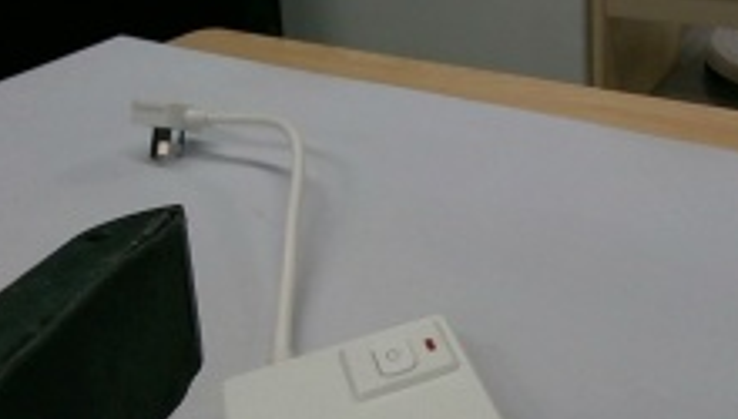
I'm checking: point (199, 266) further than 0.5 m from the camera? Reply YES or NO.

NO.

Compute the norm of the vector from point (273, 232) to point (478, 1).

1.322 m.

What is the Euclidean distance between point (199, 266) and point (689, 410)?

0.240 m.

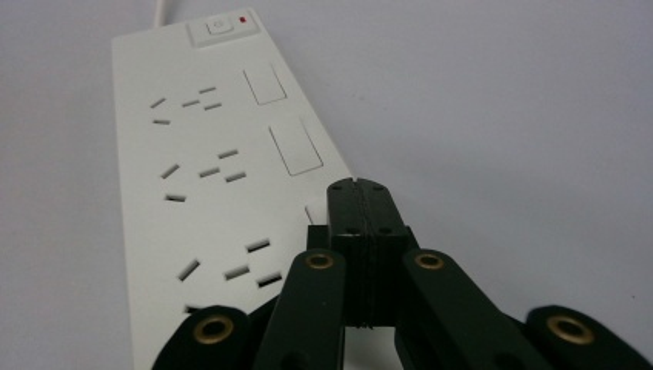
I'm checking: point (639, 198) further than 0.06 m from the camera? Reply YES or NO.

YES.

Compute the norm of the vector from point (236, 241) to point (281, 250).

0.016 m.

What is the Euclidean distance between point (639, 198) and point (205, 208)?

0.186 m.

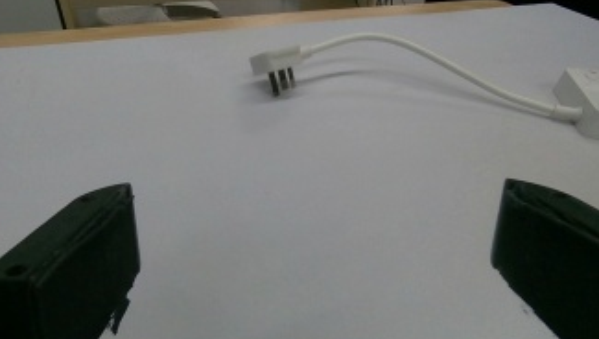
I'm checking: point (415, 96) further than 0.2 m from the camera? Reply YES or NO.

YES.

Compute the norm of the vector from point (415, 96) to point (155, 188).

0.244 m.

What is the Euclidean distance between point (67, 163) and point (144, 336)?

0.140 m.

